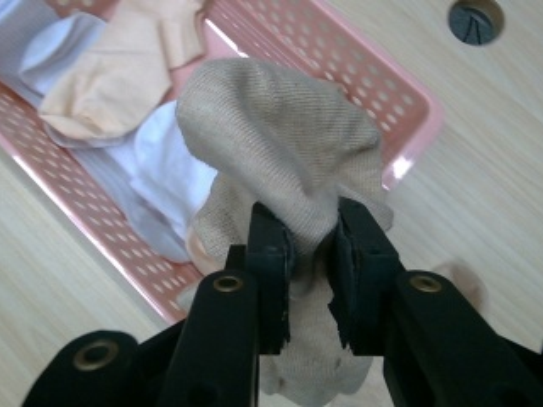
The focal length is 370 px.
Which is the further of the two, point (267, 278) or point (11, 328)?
point (11, 328)

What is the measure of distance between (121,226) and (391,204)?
0.691 feet

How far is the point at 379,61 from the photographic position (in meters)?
0.23

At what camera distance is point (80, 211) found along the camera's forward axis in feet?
0.77

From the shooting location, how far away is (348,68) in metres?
0.26

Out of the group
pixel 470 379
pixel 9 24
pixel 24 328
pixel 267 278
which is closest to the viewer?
pixel 470 379

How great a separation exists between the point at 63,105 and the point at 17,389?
0.755 feet

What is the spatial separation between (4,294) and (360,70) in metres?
0.33

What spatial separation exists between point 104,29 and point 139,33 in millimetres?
32

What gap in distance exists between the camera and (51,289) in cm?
30.3

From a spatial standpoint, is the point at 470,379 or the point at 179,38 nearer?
the point at 470,379

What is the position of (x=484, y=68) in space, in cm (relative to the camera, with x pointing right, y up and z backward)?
(18.3, 11.6, -31.3)

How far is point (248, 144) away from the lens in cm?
8.9

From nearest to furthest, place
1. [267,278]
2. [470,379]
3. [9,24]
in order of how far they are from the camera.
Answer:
[470,379] < [267,278] < [9,24]

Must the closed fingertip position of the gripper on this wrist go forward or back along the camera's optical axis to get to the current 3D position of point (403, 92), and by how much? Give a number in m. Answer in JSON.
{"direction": "forward", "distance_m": 0.125}

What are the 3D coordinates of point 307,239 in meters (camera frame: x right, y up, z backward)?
(0.009, -0.009, -0.092)

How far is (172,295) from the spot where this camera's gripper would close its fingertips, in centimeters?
15.5

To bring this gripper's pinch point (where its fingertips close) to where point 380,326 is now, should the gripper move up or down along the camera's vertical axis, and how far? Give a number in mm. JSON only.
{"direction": "down", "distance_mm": 20}

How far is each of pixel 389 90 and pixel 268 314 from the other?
21.1cm

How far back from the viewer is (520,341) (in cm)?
28.5

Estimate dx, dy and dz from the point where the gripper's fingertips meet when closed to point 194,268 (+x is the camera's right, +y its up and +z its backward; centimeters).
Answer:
(-7.1, -4.6, -18.2)

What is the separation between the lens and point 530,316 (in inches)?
11.32

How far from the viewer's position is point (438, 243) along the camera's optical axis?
29.7 cm

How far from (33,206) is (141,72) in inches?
5.75

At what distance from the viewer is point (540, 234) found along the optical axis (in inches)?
11.62

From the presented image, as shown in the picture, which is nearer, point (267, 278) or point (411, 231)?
point (267, 278)

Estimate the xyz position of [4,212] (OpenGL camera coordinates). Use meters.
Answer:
(-0.227, -0.008, -0.313)
